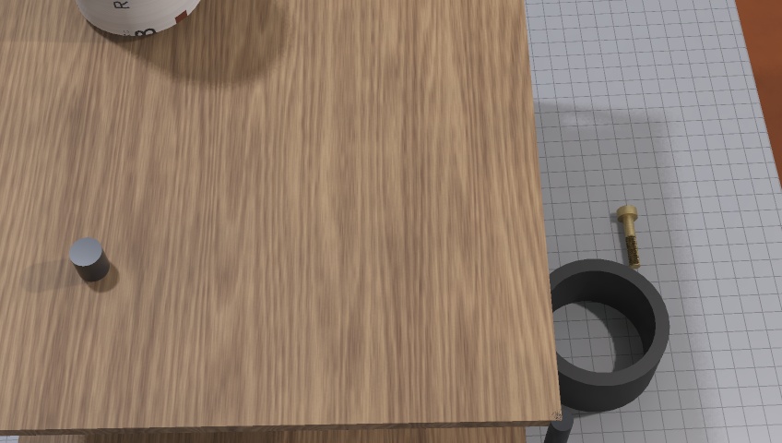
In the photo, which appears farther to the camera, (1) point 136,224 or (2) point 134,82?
(2) point 134,82

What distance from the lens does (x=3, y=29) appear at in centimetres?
59.6

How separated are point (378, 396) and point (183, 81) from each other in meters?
0.194

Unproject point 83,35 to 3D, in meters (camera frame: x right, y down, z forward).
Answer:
(-0.158, -0.095, 0.593)

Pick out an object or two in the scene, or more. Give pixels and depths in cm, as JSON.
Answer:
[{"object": "cap", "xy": [89, 259], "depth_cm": 50.9}]

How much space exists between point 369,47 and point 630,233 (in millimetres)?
344

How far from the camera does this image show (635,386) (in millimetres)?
774

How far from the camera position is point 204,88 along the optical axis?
22.61 inches

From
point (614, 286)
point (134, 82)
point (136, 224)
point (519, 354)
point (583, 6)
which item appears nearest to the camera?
point (519, 354)

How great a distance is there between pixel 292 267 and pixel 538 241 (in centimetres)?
11.2

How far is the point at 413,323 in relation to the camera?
50.8cm

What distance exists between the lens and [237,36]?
59.0cm

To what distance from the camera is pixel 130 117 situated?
0.566 metres

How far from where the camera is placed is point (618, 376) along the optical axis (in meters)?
0.761

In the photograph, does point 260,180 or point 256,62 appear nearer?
point 260,180

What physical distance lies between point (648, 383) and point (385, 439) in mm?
250

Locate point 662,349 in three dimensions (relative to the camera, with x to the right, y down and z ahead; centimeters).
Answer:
(18.1, 8.5, 77.0)

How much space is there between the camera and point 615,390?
767 millimetres
